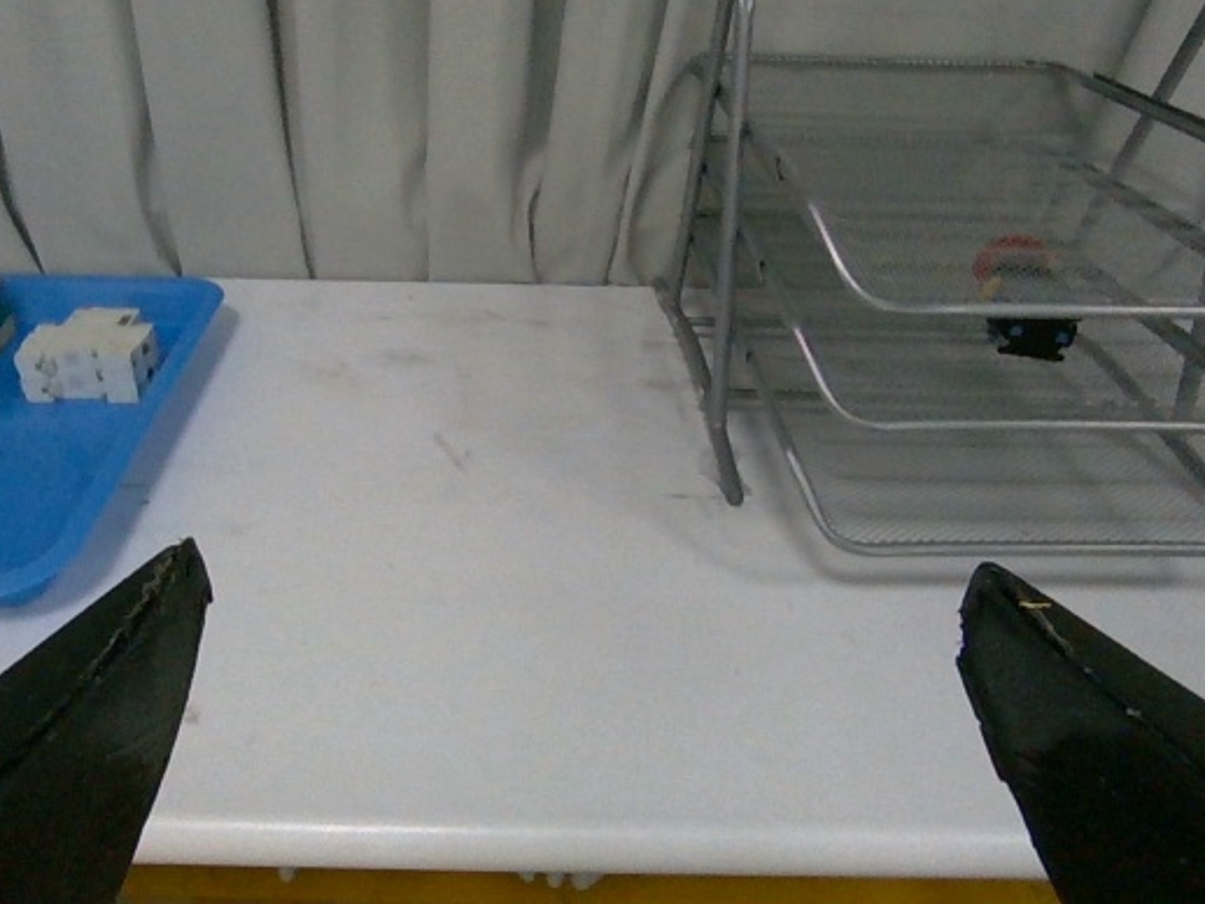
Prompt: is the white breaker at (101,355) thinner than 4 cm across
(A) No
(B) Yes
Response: A

